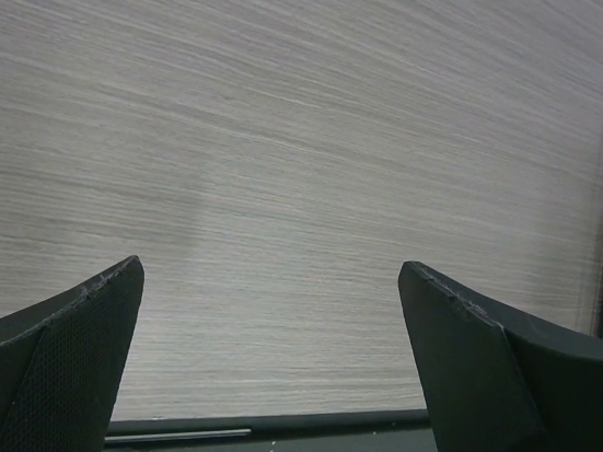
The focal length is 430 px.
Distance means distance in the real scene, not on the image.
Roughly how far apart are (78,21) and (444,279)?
11.08 inches

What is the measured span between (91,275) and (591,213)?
1.908 feet

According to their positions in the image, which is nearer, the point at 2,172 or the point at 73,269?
the point at 2,172

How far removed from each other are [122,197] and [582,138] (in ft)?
1.775

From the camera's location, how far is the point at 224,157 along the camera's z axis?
32.5 centimetres

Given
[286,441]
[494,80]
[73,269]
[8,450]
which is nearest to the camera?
[8,450]

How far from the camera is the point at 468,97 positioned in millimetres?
442

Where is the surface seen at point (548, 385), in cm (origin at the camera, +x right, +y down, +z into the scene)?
(4.1, 2.6, 7.2)

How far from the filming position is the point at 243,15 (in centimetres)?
32.4

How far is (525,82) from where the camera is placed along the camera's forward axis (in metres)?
0.482

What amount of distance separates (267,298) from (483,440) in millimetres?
263

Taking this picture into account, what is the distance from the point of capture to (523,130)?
485 millimetres

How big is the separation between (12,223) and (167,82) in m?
0.139

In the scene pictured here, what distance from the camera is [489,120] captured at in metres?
0.459

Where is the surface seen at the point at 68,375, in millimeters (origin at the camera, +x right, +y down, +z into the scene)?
(-51, 33, 92)

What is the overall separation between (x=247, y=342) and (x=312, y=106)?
20.0cm

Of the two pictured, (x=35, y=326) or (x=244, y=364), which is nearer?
(x=35, y=326)

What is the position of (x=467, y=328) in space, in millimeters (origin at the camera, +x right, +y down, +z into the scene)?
(38, 24, 101)

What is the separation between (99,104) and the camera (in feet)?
0.921

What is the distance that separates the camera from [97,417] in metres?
0.109

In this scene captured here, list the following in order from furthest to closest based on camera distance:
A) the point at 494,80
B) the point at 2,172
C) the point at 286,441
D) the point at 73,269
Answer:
the point at 494,80
the point at 286,441
the point at 73,269
the point at 2,172

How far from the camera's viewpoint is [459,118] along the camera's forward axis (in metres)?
0.437

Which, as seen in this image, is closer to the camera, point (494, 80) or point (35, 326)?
point (35, 326)
